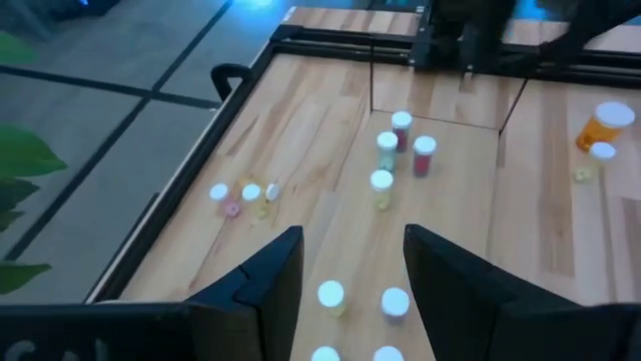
How far in the gripper's pointing direction does the white-capped yellow bottle at (382, 179) lie beyond the fingertips, in m? Round it. Leave out the unit. -> 0.27
Does the extended centerline of the gripper come within 0.04 metres of the white-capped yellow bottle at (382, 179)? -> No
